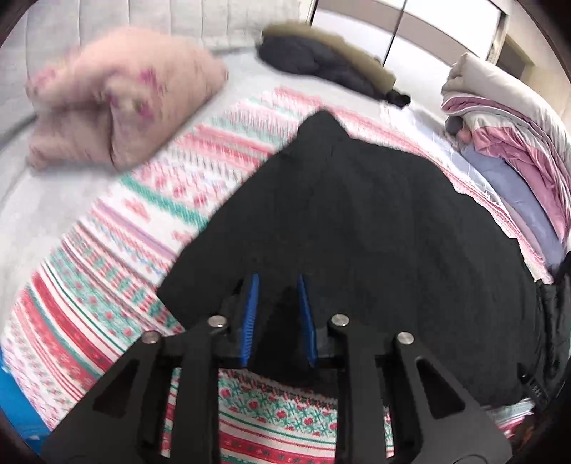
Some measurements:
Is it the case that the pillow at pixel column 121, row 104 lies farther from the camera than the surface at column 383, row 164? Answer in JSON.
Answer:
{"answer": false}
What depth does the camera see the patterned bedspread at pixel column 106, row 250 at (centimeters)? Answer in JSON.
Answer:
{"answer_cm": 16.0}
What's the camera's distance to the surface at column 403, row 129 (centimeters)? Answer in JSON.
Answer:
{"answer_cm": 50.1}
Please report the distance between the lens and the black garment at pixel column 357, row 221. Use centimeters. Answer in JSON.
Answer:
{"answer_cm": 20.8}
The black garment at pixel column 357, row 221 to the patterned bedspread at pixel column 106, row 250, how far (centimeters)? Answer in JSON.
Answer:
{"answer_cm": 24.6}
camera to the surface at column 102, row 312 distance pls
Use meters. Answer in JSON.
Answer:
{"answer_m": 0.130}
